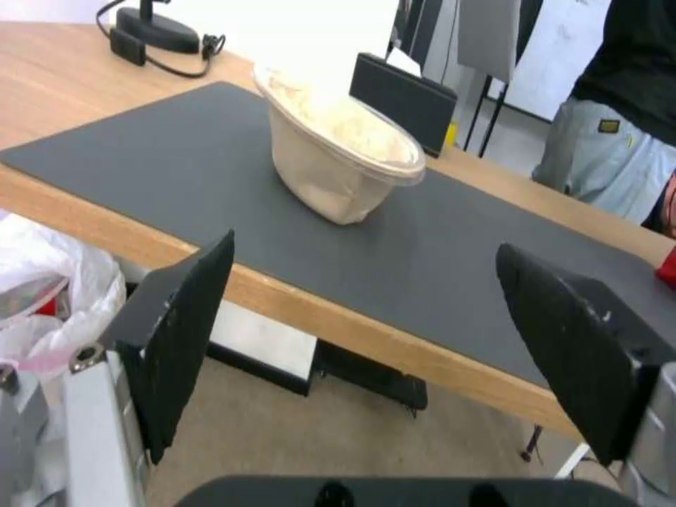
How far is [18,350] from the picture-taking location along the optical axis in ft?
2.176

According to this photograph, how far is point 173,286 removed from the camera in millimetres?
95

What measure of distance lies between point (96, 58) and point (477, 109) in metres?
2.538

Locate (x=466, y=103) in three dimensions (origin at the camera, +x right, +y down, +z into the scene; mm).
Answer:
(1035, -915, 2734)

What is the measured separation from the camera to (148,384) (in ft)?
0.259

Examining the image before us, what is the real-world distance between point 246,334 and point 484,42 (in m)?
1.572

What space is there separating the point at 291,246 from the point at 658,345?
23.3 cm

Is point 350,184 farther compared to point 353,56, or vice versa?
point 353,56

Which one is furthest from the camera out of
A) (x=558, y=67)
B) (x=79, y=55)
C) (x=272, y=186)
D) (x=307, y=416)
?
(x=558, y=67)

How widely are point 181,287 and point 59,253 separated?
887 millimetres

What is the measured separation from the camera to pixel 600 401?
3.25 inches

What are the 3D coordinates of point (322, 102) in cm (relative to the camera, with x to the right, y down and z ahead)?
(-1.6, -13.2, 39.3)

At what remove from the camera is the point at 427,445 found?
1.211m

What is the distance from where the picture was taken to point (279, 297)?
0.247 metres

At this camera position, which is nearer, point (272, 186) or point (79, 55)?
point (272, 186)

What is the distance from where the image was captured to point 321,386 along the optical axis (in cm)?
126.7

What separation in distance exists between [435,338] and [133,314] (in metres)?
0.211

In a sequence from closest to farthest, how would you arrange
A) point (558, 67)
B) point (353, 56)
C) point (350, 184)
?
1. point (350, 184)
2. point (353, 56)
3. point (558, 67)

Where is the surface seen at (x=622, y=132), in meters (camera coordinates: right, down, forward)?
(0.896, -0.292, 1.073)

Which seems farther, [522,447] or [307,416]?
[522,447]

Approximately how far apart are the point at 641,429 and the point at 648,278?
24.19 inches

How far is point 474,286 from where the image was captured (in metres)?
0.328

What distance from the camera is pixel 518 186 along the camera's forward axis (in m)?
0.700
